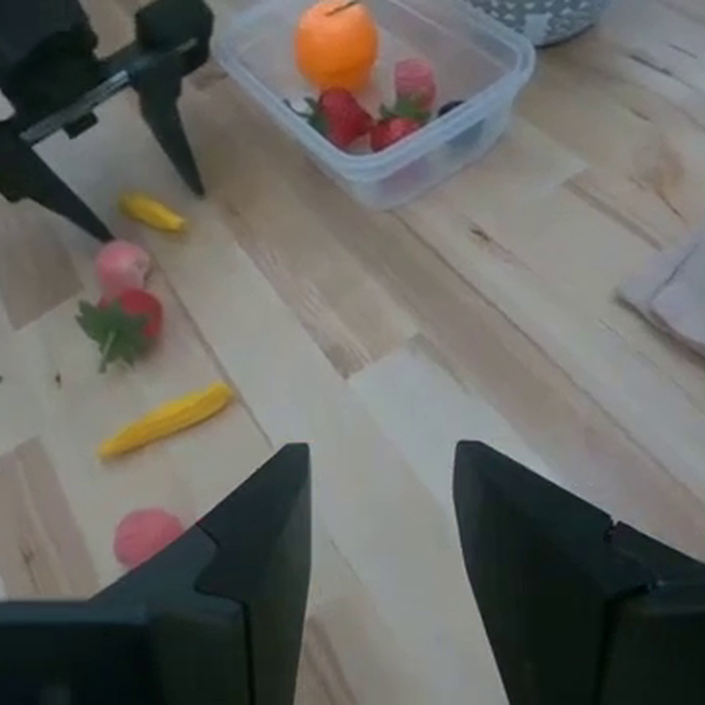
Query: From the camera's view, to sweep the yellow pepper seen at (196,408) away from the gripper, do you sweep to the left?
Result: yes
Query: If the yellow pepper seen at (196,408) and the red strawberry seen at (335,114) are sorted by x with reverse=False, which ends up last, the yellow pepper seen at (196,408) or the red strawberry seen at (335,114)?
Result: the red strawberry
